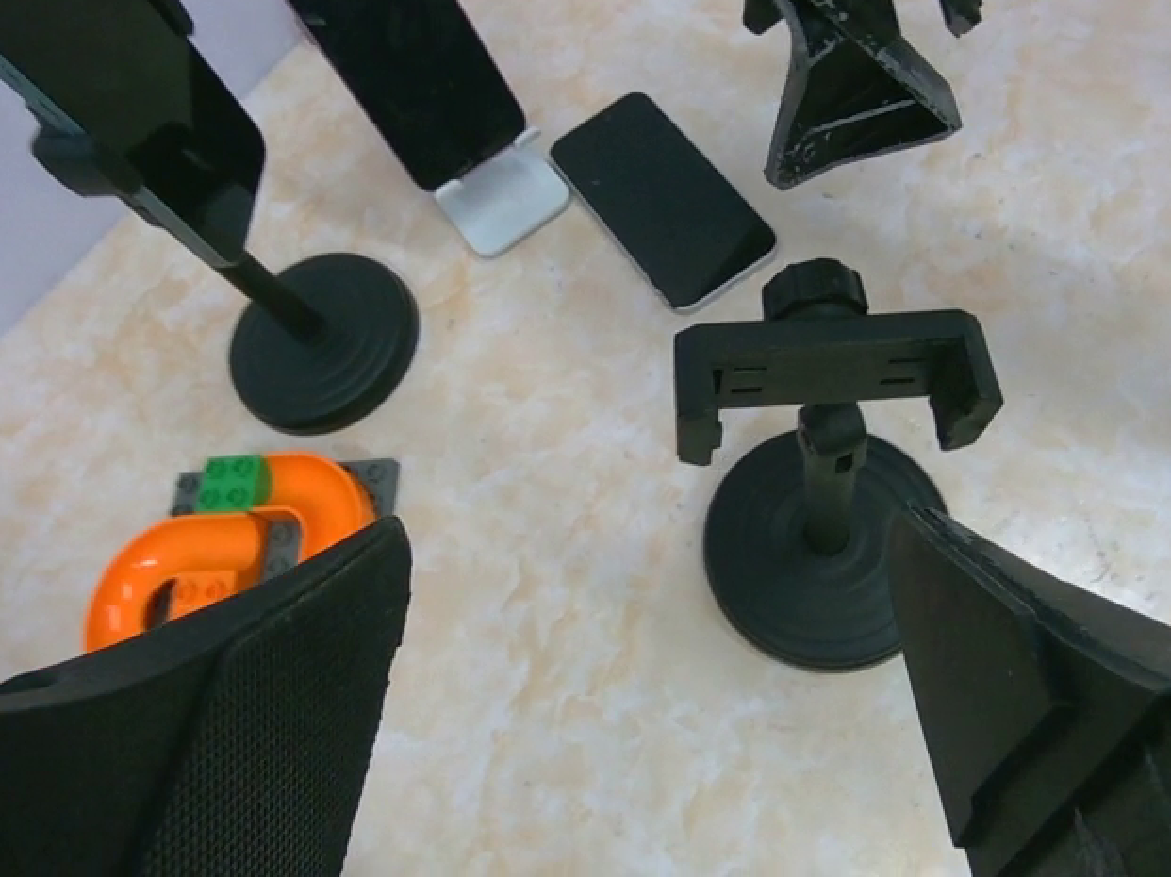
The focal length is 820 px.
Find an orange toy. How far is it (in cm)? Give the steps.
Position in the image: (193, 561)
Edge pixels: (91, 604), (349, 475)
Size in pixels = √((349 - 91)² + (604 - 475)²) = 288 px
Physical size ≈ 14.1 cm
Depth = focal length × physical size / size in pixels = 820 × 14.1 / 288 = 40.1 cm
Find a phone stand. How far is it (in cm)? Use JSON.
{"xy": [813, 495], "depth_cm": 29.3}
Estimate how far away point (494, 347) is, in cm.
45.3
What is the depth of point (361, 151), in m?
0.53
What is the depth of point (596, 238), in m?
0.47
